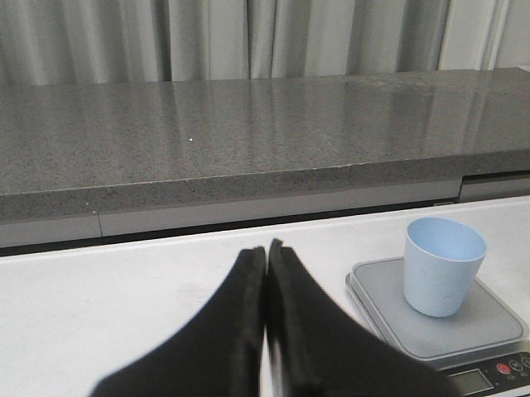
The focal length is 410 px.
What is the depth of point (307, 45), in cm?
121.0
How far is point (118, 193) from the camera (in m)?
0.562
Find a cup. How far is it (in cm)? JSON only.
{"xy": [444, 248], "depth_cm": 42.9}
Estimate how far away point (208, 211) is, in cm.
61.4
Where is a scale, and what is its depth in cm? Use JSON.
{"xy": [479, 346], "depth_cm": 38.7}
